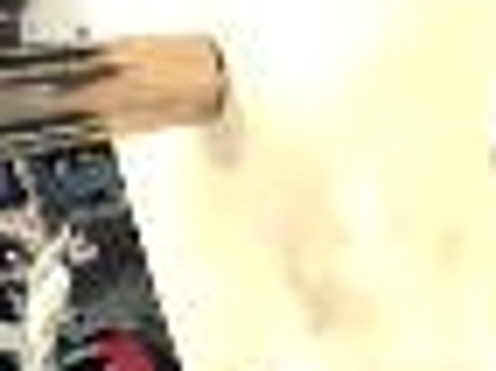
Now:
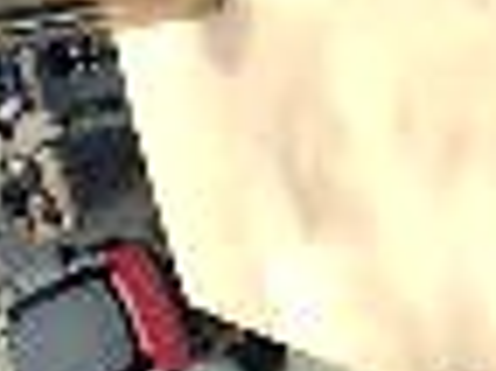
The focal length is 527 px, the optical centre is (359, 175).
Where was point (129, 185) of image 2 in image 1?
[119, 277]
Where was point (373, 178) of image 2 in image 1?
[369, 270]
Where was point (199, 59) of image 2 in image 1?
[198, 164]
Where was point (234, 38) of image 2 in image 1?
[231, 145]
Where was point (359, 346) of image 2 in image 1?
out of view
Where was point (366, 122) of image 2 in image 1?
[360, 220]
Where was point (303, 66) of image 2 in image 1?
[299, 171]
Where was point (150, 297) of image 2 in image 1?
out of view
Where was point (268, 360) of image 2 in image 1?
out of view
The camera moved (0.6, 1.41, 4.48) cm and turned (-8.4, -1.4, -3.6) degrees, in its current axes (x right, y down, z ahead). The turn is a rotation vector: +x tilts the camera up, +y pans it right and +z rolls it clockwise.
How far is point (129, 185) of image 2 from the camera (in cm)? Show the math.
Same point in image 1: (119, 277)
Lens distortion: too large to triangulate
Depth by eye ≈ 260.2 cm
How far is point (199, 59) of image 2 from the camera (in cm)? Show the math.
Same point in image 1: (198, 164)
Lens distortion: too large to triangulate
Depth by eye ≈ 57.5 cm
